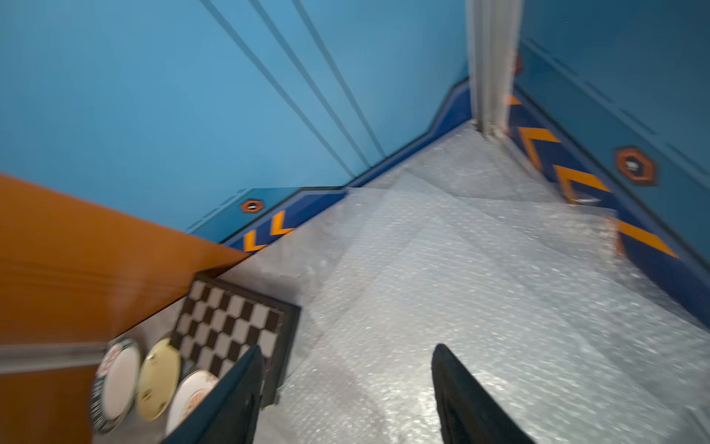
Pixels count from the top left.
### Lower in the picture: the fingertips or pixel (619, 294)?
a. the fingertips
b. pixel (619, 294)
a

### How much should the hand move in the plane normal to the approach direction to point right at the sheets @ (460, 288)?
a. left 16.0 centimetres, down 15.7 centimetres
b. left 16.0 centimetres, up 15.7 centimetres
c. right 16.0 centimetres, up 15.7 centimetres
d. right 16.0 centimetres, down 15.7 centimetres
d

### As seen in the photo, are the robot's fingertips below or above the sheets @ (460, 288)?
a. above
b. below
b

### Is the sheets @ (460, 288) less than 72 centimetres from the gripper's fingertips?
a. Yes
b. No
a

